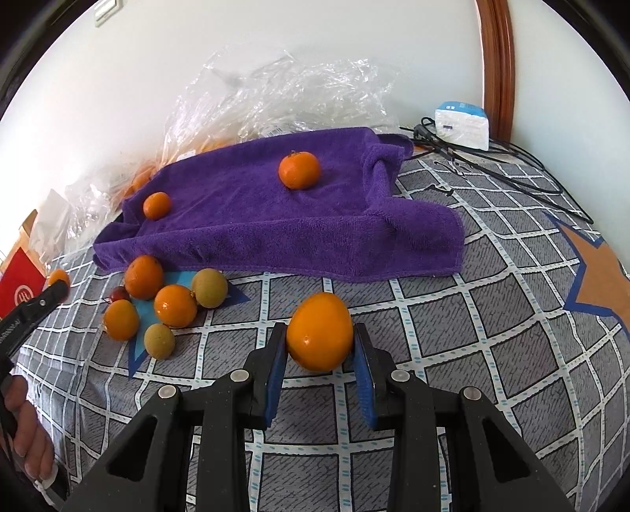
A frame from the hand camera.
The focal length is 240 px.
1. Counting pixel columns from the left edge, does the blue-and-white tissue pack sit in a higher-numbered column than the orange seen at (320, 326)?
yes
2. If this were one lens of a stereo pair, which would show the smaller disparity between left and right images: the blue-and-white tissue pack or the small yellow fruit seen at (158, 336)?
the blue-and-white tissue pack
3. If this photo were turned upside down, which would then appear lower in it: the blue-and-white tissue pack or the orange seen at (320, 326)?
the blue-and-white tissue pack
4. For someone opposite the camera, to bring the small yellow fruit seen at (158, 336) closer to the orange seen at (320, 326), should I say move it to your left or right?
left
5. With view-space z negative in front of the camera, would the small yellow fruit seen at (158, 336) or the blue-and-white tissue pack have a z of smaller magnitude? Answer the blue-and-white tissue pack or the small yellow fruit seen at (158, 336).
the small yellow fruit
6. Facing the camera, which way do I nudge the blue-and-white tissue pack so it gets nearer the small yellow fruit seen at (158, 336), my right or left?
right
